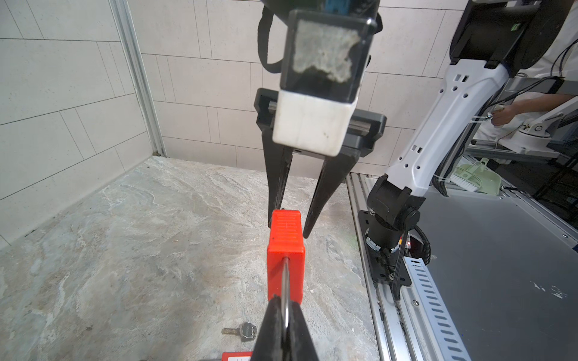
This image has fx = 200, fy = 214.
the surface at (411, 271) distance from lens - 41.3 centimeters
the surface at (205, 85) observed depth - 66.8 centimeters
viewer distance to the surface at (39, 200) - 47.5 centimeters
Euclidean the surface at (205, 85)–the surface at (433, 331) - 80.7 centimeters
which farther the surface at (204, 154) or the surface at (433, 331) - the surface at (204, 154)
farther object (the surface at (378, 212) | the surface at (398, 62)) - the surface at (398, 62)
